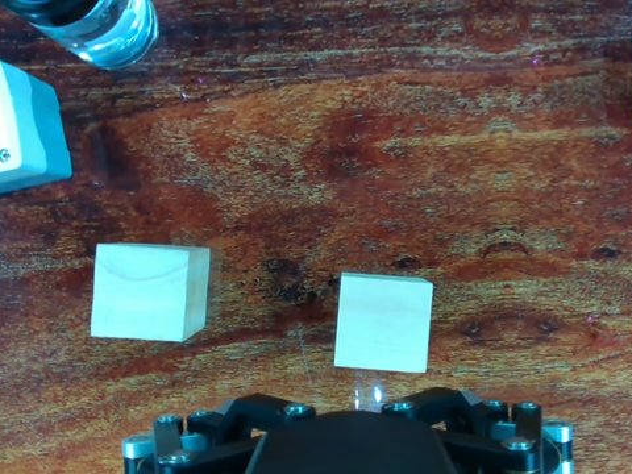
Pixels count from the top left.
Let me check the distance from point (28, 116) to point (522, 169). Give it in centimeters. about 33.7 centimeters
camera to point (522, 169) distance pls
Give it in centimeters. about 43.1 centimeters
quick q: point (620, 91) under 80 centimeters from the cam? yes
